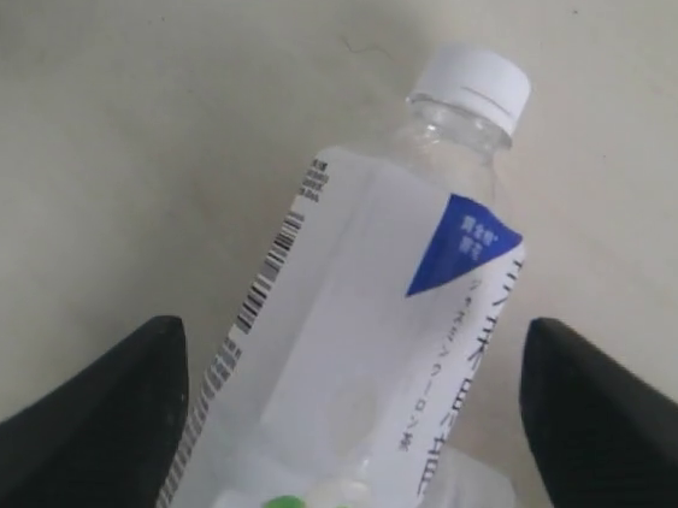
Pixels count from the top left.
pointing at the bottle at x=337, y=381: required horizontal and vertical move left 0.5 cm, down 1.3 cm
